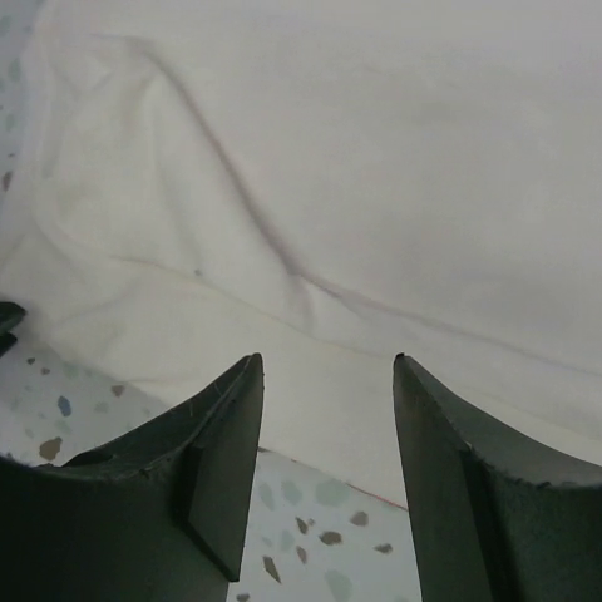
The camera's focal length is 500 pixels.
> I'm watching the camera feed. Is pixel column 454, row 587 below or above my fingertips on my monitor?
Below.
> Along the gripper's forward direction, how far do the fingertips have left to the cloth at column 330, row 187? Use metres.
0.154 m.
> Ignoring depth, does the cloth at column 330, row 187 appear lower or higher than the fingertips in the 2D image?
Higher.
